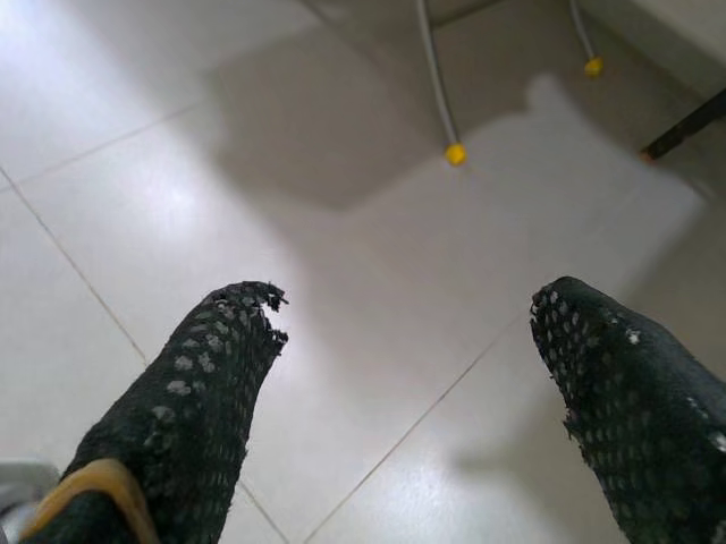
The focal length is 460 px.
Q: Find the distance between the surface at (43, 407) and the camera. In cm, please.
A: 52.9 cm.
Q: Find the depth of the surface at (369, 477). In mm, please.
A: 589 mm or so.
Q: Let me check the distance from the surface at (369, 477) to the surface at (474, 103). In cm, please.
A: 72.1 cm
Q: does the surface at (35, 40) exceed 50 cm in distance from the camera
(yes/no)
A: Yes
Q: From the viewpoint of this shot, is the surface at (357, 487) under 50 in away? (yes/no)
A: Yes
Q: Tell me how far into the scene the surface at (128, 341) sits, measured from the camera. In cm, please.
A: 59.1 cm.
